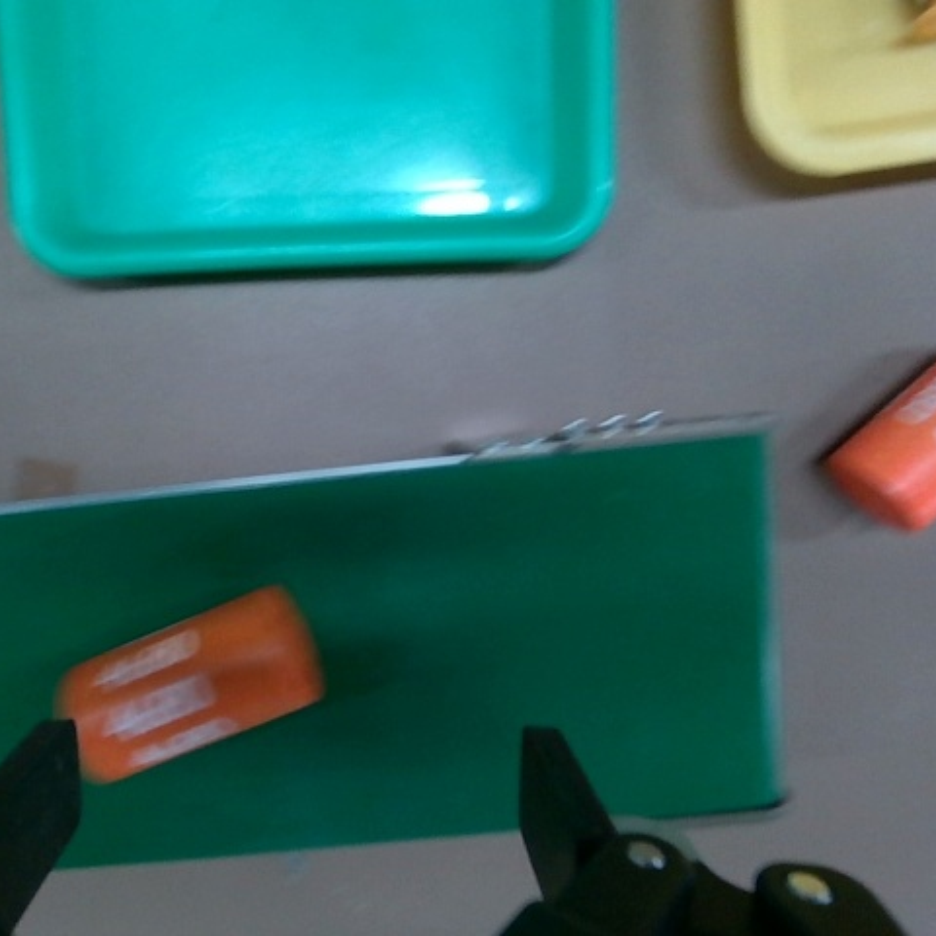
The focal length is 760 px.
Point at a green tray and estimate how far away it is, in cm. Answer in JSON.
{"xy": [188, 135], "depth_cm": 33.3}
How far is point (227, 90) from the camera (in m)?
0.33
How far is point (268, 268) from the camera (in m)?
0.34
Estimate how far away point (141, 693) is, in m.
0.26
